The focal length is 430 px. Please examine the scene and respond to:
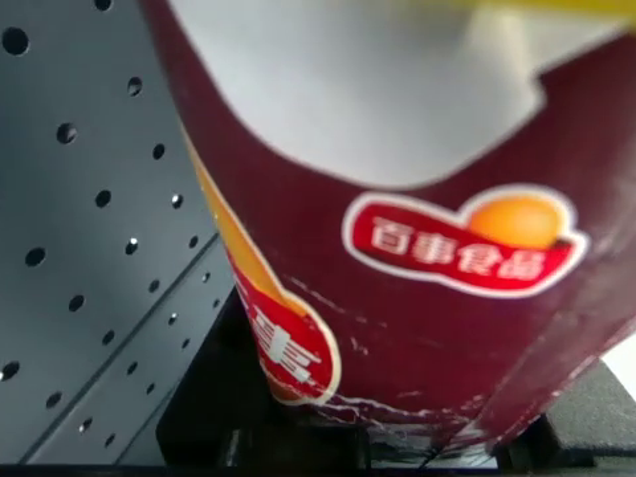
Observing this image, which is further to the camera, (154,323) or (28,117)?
(154,323)

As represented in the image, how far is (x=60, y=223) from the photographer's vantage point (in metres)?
0.136

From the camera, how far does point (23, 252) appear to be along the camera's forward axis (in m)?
0.128

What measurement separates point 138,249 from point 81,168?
0.146 ft

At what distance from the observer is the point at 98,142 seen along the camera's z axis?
0.137 metres

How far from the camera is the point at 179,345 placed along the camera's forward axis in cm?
22.0

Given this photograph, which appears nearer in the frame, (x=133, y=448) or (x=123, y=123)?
(x=123, y=123)

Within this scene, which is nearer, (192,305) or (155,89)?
(155,89)

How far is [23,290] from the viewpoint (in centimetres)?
13.3

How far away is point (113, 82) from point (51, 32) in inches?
0.89

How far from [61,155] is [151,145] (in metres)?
0.034

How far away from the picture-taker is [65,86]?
0.120 meters

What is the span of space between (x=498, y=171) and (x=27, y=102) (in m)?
0.121

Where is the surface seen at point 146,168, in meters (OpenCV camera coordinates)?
(-0.060, -0.025, 0.159)

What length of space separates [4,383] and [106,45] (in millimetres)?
105

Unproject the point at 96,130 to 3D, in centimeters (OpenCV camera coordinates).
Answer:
(-6.5, -3.2, 13.4)

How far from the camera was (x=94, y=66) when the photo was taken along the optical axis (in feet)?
0.413

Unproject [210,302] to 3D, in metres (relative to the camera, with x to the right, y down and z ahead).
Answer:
(-0.056, 0.033, 0.233)

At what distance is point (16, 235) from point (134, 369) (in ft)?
0.299

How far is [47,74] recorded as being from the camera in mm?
114

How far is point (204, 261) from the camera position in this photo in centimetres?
21.5
